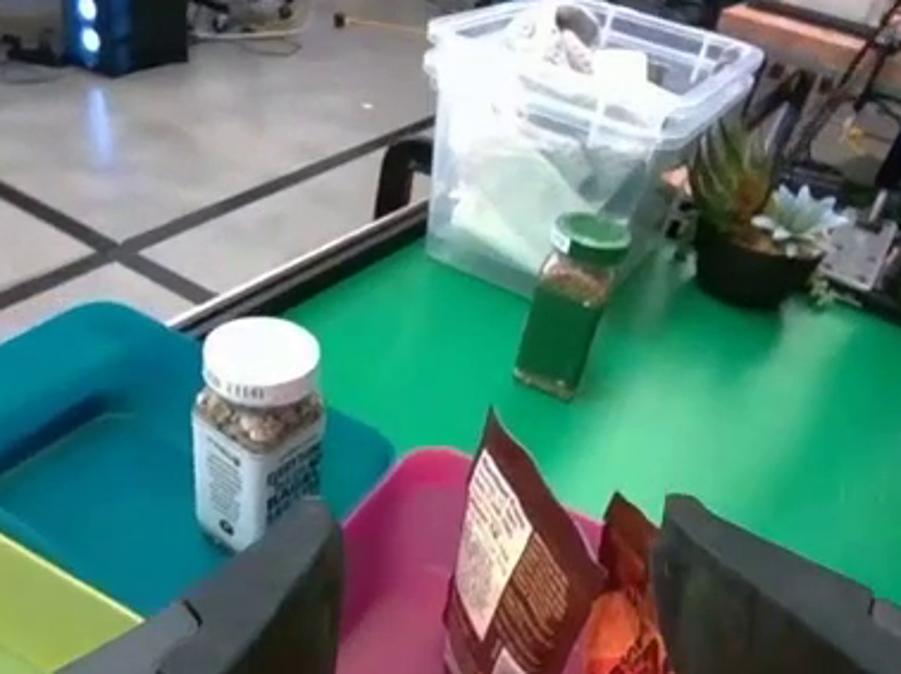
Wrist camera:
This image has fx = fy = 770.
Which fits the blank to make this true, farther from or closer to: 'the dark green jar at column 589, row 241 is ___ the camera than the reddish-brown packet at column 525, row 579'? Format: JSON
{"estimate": "farther from"}
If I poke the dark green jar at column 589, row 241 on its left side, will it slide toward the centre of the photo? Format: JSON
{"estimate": "no"}
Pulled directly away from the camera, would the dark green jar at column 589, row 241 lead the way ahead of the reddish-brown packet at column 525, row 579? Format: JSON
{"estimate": "yes"}
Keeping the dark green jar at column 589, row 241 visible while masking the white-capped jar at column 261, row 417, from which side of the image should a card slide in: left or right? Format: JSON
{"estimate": "left"}
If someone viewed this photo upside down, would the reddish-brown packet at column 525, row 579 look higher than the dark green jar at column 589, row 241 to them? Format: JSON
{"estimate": "yes"}
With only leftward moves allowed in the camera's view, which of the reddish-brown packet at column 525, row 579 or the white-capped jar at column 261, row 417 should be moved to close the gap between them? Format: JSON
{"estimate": "the reddish-brown packet"}
